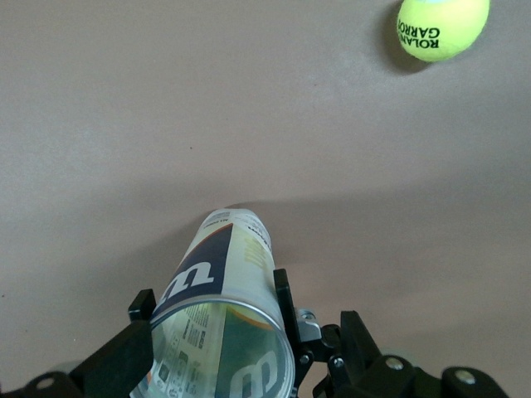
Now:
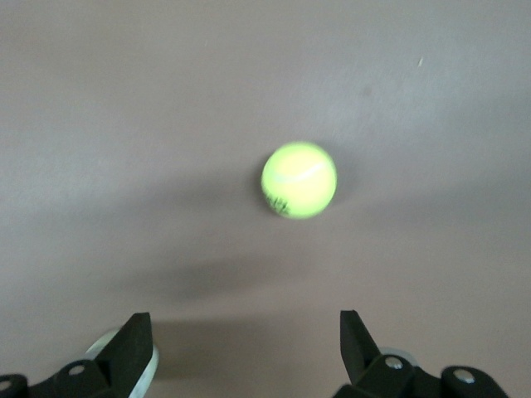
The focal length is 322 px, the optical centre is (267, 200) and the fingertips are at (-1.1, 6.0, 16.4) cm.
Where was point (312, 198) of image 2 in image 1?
[470, 24]
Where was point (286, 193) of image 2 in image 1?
[442, 19]
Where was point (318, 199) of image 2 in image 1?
[475, 22]
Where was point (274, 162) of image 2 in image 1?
out of view
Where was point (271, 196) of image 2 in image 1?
[418, 30]
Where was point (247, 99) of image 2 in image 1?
out of view
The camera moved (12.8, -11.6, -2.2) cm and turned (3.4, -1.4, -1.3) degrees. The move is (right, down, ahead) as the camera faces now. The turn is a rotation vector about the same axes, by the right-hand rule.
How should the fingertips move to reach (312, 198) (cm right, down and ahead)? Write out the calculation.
Same point in image 1: (470, 24)
Lens distortion: small
With the camera's turn undone = (470, 24) rotated by (-3.4, 1.4, 1.3) degrees = (479, 50)
Parallax in x = 479 − 312 = 167 px
Pixels from centre = 479 − 267 = 212 px
Depth = (focal length × move right − pixels from centre × move ahead) / parallax = (322 × 12.8 − 212 × (-2.2)) / 167 = (4121.6 − (-466.4)) / 167 = 4588 / 167 = 27.5 cm
Right of the camera = (x − centre x) × depth / focal length = (312 − 267) × 27.5 / 322 = 3.8 cm
Down from the camera = (y − centre y) × depth / focal length = (198 − 200) × 27.5 / 322 = -0.2 cm
From the fingertips = (right, down, depth) − fingertips = (3.8, -0.2, 27.5) − (-1.1, 6.0, 16.4) = (4.9, -6.2, 11.1) cm
Would closing now pinch that exact spot? no
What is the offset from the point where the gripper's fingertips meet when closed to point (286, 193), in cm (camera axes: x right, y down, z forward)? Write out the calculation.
Same point in image 1: (442, 19)
Lens distortion: small
With the camera's turn undone = (442, 19) rotated by (-3.4, 1.4, 1.3) degrees = (451, 45)
Parallax in x = 451 − 286 = 165 px
Pixels from centre = 451 − 267 = 184 px
Depth = (focal length × move right − pixels from centre × move ahead) / parallax = (322 × 12.8 − 184 × (-2.2)) / 165 = (4121.6 − (-404.8)) / 165 = 4526.4 / 165 = 27.4 cm
Right of the camera = (x − centre x) × depth / focal length = (286 − 267) × 27.4 / 322 = 1.6 cm
Down from the camera = (y − centre y) × depth / focal length = (193 − 200) × 27.4 / 322 = -0.6 cm
From the fingertips = (right, down, depth) − fingertips = (1.6, -0.6, 27.4) − (-1.1, 6.0, 16.4) = (2.7, -6.6, 11.0) cm
Would closing now pinch that exact spot? no
